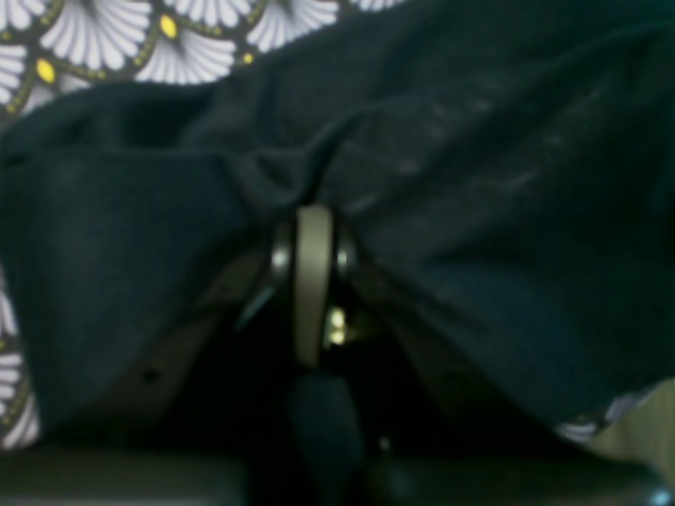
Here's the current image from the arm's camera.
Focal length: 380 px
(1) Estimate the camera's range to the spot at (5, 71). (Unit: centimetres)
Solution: Estimated at 8.4 centimetres.
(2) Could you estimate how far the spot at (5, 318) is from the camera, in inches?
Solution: Somewhere near 3.3 inches.
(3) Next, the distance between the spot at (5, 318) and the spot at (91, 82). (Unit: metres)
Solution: 0.062 metres
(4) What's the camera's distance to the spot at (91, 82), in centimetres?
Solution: 9.1 centimetres or so.
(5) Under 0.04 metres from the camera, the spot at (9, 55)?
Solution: no
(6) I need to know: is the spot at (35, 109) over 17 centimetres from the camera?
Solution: no
